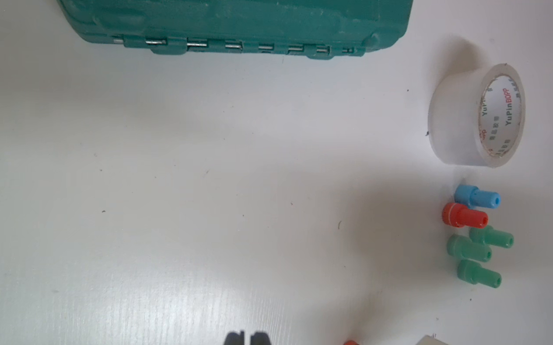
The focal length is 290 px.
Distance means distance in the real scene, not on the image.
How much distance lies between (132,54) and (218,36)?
60mm

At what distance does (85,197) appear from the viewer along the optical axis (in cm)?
17.7

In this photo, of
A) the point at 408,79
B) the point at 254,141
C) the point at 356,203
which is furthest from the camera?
the point at 408,79

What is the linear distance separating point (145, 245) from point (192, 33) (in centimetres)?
13.6

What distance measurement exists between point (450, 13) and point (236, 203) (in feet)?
1.02

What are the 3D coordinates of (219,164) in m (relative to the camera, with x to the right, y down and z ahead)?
(-0.045, -0.005, 0.223)

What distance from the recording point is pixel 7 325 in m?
0.16

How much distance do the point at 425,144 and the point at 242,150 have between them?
22.1cm

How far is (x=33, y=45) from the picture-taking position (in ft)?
0.53

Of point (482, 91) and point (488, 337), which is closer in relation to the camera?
point (482, 91)

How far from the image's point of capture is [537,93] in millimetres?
458

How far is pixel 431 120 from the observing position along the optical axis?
1.116 feet

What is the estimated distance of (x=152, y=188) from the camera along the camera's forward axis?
0.20 meters

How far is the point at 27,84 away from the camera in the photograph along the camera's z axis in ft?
0.52

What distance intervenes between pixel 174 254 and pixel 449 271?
34.1cm

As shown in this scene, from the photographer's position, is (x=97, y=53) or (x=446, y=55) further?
(x=446, y=55)

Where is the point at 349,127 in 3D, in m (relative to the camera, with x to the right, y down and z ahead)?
(0.066, -0.039, 0.286)

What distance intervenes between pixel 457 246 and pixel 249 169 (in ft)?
0.93

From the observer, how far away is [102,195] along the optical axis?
0.599 ft

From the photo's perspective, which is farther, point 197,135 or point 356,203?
point 356,203

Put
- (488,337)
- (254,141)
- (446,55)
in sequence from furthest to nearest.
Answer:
1. (488,337)
2. (446,55)
3. (254,141)

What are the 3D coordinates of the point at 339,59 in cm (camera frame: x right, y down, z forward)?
(5.4, -9.5, 27.5)

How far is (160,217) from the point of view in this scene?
0.664ft
